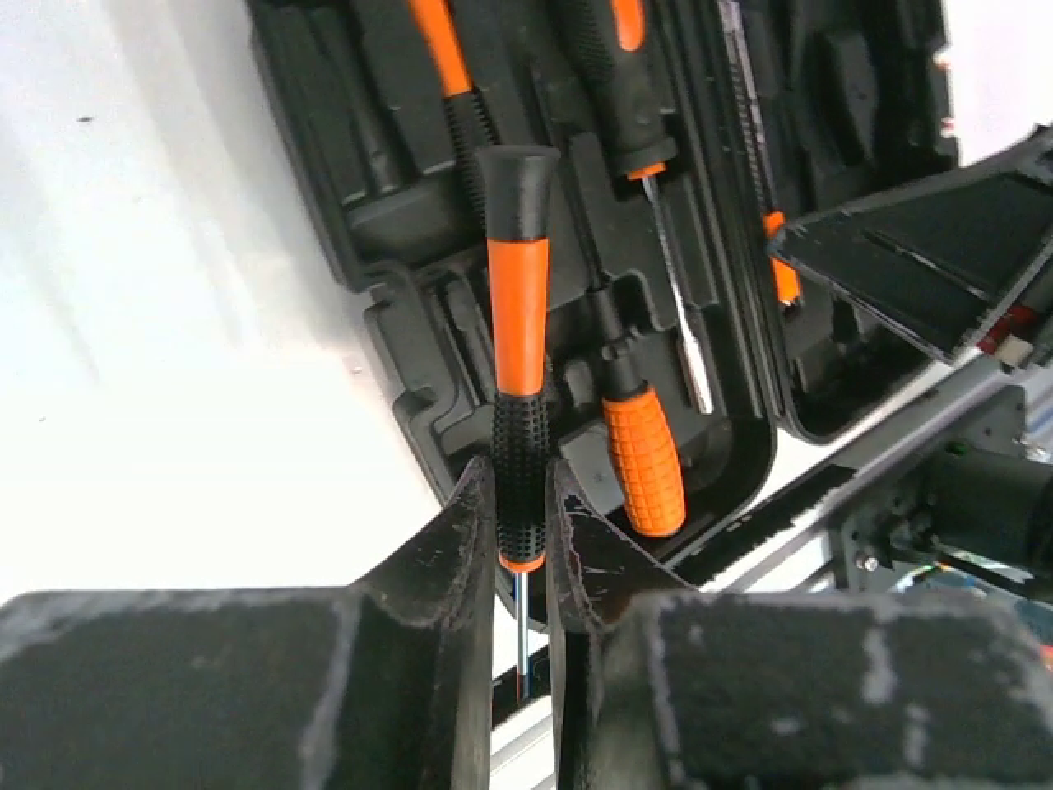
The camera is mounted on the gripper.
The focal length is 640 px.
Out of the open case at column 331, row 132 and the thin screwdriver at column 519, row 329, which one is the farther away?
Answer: The open case
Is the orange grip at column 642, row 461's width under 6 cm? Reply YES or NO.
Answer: YES
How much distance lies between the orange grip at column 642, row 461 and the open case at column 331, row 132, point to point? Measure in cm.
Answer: 16 cm
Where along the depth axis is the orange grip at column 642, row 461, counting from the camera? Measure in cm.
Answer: 25 cm
